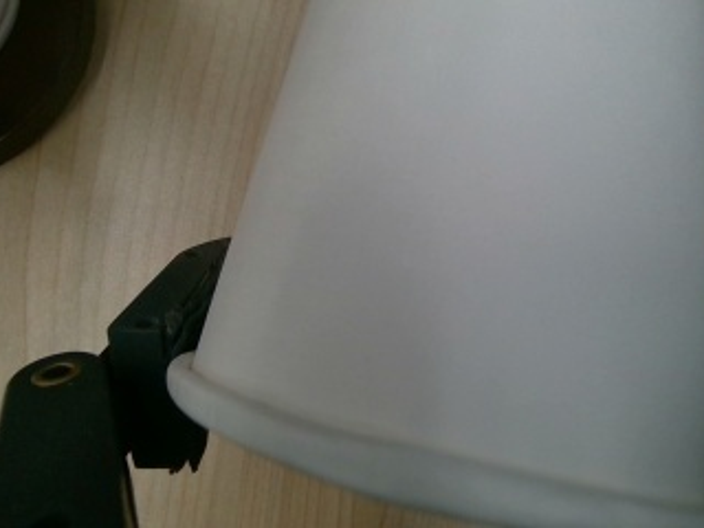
Ranking the point at 493,227 and the point at 36,227 by depth, the farther comes out as the point at 36,227.
The scene depth at the point at 18,155 is 0.146 m.
As the crow flies, the point at 34,86 to the point at 524,89 is 0.140 m.
Between the point at 34,86 and the point at 482,113, the one lying at greater depth is the point at 34,86.
The point at 524,89 lies at roughly 0.065 m from the camera.
The camera sees the point at 480,254 at a depth of 0.062 m.
